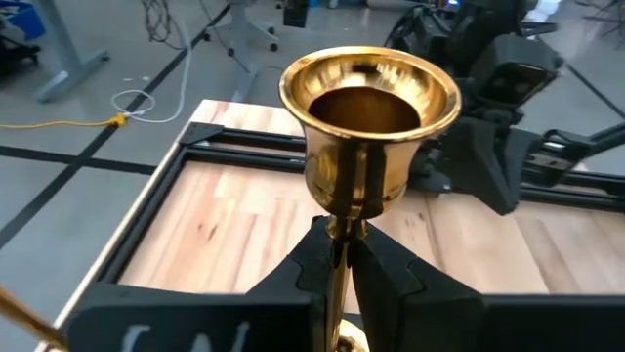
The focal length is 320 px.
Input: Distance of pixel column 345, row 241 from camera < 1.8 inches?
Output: No
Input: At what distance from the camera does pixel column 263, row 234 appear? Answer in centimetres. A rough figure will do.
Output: In camera coordinates, pixel column 263, row 234 has a depth of 43 centimetres.
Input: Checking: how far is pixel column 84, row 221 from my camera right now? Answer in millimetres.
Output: The camera is separated from pixel column 84, row 221 by 1398 millimetres.
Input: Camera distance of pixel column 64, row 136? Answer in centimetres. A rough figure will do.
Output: In camera coordinates, pixel column 64, row 136 has a depth of 179 centimetres.
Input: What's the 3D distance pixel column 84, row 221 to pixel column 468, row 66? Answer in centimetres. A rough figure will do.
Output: The estimated distance from pixel column 468, row 66 to pixel column 84, row 221 is 163 centimetres.
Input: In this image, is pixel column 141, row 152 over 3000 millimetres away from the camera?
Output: No
